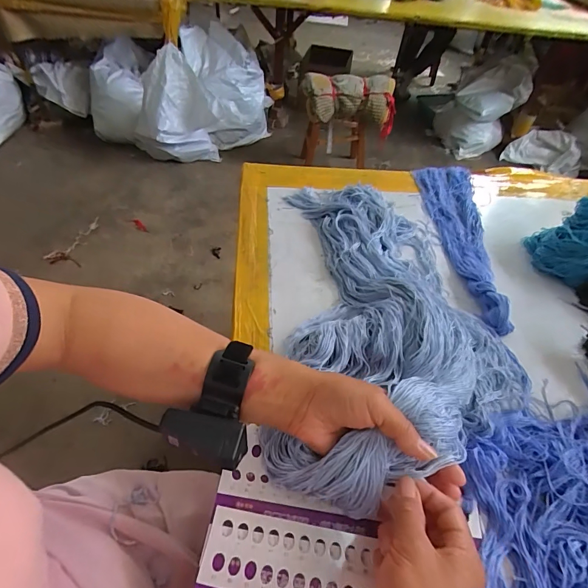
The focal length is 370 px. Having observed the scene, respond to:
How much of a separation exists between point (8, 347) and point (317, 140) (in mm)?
1823

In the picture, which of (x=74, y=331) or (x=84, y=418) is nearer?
(x=74, y=331)

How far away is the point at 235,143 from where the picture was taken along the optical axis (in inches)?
83.23

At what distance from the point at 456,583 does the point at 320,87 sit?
68.64 inches

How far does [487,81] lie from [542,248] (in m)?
2.130

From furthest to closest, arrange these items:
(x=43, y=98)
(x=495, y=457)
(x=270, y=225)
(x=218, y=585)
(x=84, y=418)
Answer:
1. (x=43, y=98)
2. (x=84, y=418)
3. (x=270, y=225)
4. (x=495, y=457)
5. (x=218, y=585)

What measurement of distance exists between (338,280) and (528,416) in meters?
0.277

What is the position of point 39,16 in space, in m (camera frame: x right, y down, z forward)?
(-1.169, -1.275, 1.683)

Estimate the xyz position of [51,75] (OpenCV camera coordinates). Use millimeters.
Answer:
(-1327, -1201, 2007)

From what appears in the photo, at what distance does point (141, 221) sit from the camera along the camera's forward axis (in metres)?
1.641

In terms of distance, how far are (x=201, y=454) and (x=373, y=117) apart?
175.8 cm

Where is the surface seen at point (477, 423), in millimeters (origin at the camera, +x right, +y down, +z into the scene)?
(197, 139, 392)

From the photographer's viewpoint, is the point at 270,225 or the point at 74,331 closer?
the point at 74,331

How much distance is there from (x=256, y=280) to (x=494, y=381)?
326 millimetres

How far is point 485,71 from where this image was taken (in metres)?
2.154

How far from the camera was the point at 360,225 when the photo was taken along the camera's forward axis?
58.0cm

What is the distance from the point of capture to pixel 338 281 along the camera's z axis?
525 millimetres

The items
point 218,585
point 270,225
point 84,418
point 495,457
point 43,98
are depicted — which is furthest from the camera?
point 43,98

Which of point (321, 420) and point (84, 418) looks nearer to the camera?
point (321, 420)

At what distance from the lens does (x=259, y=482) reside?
34.4 cm

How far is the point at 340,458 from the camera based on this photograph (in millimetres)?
303

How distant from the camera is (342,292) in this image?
0.510 m

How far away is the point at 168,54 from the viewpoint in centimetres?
163.5
